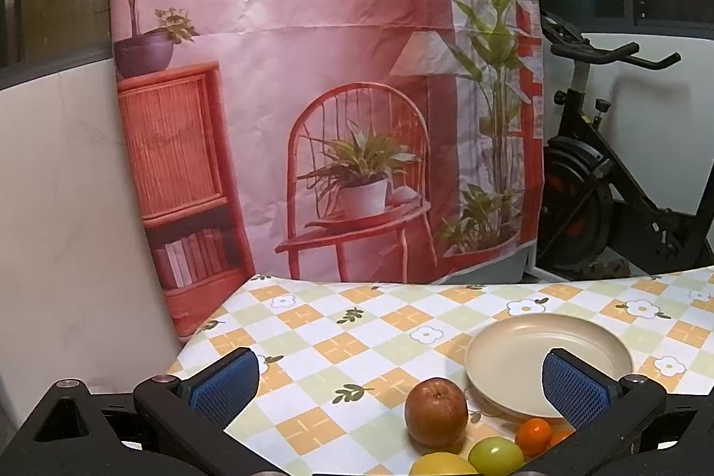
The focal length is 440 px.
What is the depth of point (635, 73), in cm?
141.2
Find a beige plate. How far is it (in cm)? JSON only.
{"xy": [508, 354], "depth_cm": 51.1}
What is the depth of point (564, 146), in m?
1.469
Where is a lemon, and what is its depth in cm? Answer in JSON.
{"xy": [438, 463], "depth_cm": 31.6}
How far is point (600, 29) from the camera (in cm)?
156.8
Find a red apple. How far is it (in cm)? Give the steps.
Position in the image: (435, 405)
Opposite edges: (404, 413), (467, 413)
Size in pixels = 467 − 404 = 63 px
Real size ≈ 5.8 cm
Distance from the camera = focal length × real size ÷ size in pixels = 440 × 5.8 ÷ 63 = 40.5 cm
